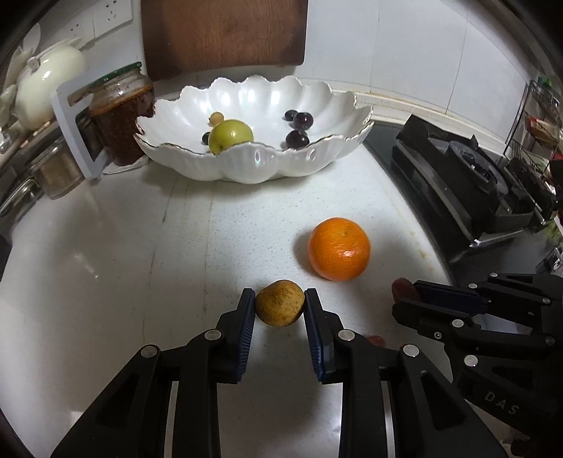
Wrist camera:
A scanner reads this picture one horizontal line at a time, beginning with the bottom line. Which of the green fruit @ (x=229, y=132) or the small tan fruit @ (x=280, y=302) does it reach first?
The small tan fruit.

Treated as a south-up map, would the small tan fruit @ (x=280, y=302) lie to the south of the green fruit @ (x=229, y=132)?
No.

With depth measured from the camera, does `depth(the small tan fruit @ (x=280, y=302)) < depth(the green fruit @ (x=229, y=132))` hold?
Yes.

